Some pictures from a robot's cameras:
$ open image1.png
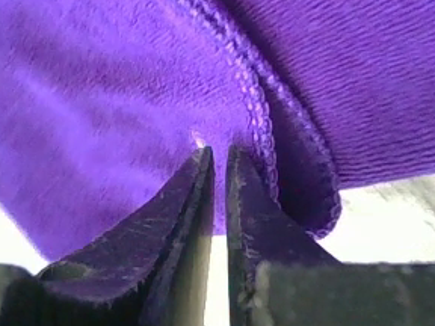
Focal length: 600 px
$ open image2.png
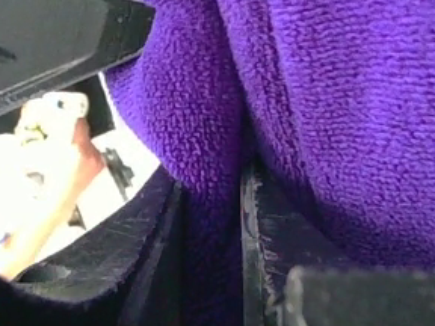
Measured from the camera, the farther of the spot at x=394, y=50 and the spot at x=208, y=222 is the spot at x=208, y=222.
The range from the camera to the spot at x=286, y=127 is 116 millimeters.
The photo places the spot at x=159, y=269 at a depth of 96 millimeters.
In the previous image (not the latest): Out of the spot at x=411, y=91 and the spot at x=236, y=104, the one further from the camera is the spot at x=236, y=104.
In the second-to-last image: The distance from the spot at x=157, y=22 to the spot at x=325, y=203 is 60 millimeters.
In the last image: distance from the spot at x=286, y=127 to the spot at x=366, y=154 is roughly 20 millimeters
